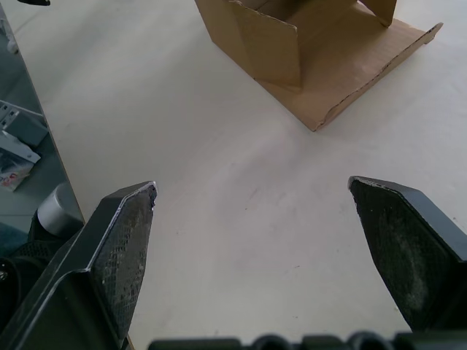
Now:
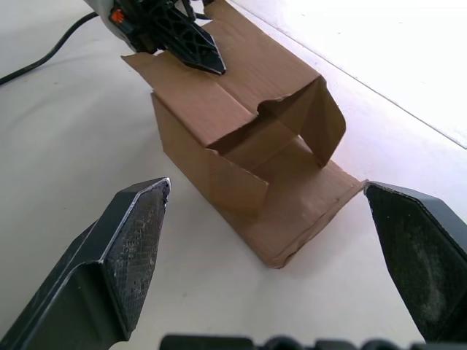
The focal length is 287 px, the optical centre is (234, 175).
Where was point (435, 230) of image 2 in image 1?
on the gripper
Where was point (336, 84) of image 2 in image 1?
out of view
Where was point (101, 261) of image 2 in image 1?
on the gripper
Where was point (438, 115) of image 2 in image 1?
out of view
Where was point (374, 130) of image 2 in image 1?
out of view
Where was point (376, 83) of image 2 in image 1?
out of view
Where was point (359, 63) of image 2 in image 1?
out of view
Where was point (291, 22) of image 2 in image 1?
out of view
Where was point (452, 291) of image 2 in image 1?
on the gripper
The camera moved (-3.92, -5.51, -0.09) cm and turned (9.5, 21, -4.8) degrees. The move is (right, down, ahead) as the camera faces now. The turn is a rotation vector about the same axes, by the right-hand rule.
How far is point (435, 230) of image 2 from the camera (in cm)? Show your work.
Same point in image 1: it moves with the camera, so can't triangulate
Depth ≈ 6.7 cm
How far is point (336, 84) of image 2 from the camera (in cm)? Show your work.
Same point in image 1: out of view, so can't triangulate
Depth ≈ 30.4 cm
